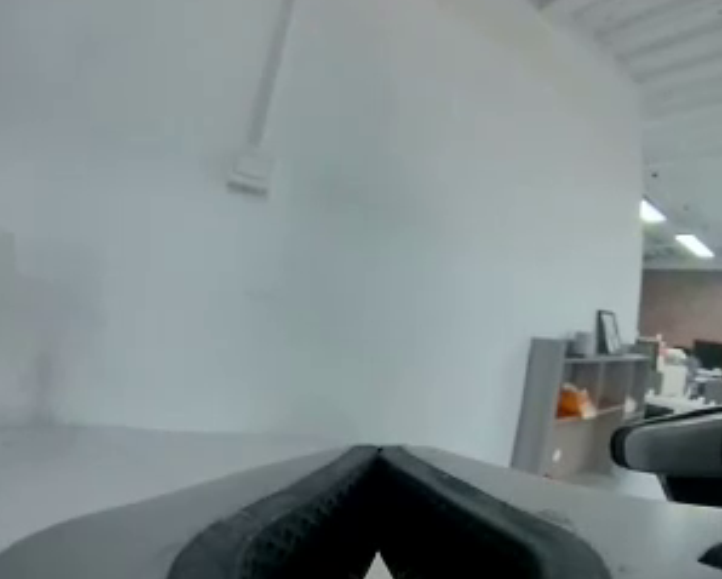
<question>What distance separates the spot at pixel 483,272 from the camera, in mm?</question>
<answer>1108</answer>
<question>What depth would a depth sensor at the camera report for the spot at pixel 318,136, in mm?</question>
<answer>835</answer>
<question>distance camera the spot at pixel 129,69
I need it in mm.</question>
<answer>625</answer>
<question>The spot at pixel 539,122 is how far from the spot at pixel 199,117, in mm?</question>
<answer>1179</answer>
